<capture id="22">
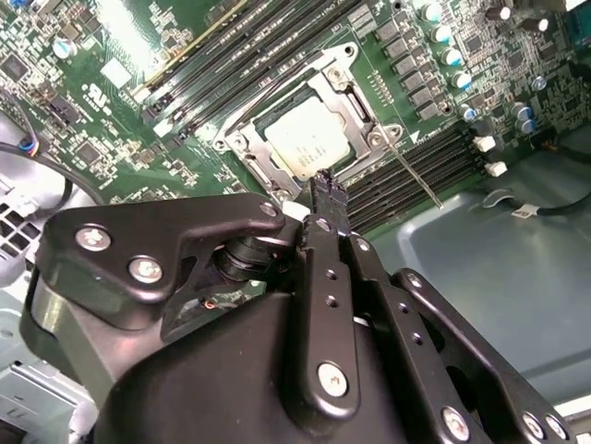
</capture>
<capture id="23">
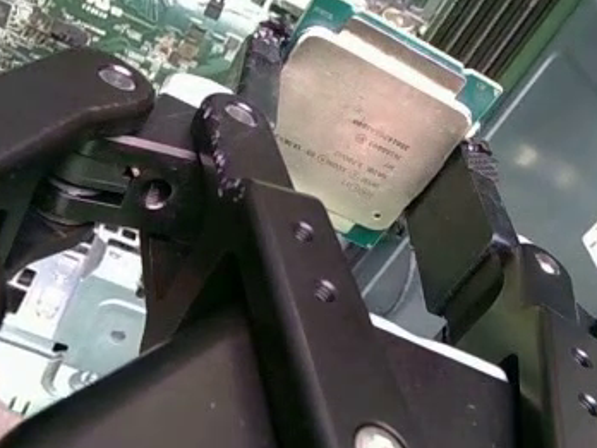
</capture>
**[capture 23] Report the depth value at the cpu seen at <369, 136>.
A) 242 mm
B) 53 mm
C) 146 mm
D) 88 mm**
C) 146 mm

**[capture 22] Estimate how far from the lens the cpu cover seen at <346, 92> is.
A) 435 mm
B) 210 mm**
B) 210 mm

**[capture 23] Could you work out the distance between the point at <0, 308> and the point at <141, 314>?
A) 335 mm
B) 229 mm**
B) 229 mm

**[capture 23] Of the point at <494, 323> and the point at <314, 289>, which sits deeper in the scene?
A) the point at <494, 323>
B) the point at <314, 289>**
A) the point at <494, 323>

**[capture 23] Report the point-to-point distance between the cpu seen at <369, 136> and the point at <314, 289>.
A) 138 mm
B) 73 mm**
B) 73 mm

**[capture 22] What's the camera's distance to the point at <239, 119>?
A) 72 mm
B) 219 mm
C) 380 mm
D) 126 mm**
B) 219 mm

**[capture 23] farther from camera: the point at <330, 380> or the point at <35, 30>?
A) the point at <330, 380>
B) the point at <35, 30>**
B) the point at <35, 30>

